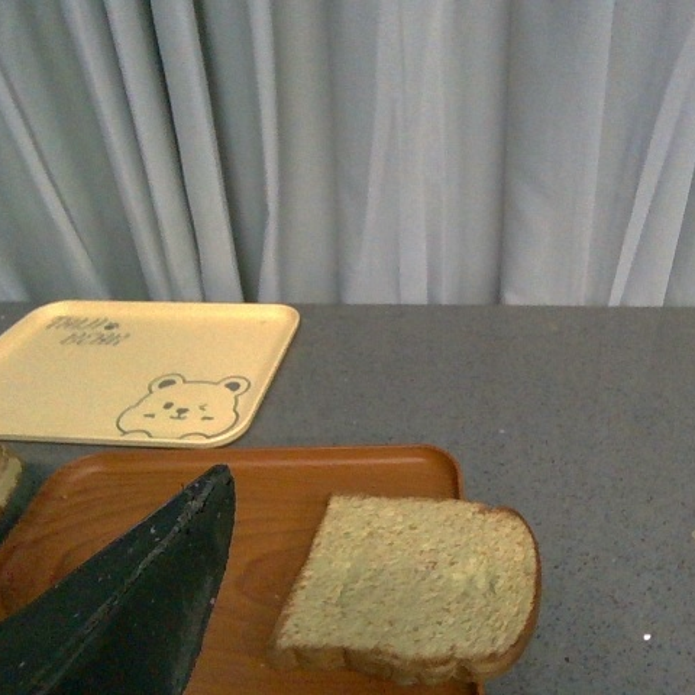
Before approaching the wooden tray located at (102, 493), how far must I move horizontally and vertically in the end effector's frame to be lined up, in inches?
9.9 inches left, then 9.3 inches down
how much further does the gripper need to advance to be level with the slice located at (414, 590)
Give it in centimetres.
14.0 centimetres
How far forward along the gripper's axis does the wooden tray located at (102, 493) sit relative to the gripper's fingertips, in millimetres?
242 millimetres
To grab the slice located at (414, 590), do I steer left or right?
Left
